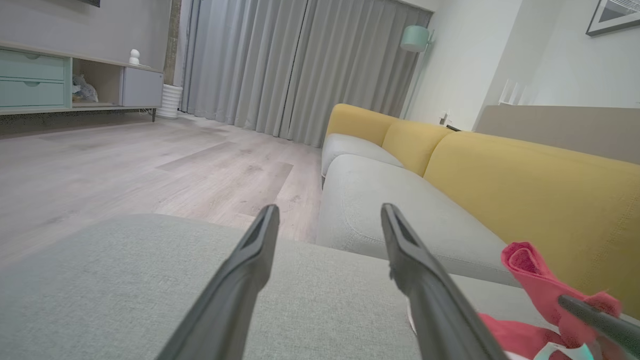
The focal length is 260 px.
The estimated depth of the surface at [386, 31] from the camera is 336cm.
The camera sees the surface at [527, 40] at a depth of 161cm.
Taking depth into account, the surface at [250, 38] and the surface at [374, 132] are 205cm apart.
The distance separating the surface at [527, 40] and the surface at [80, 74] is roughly 325cm.
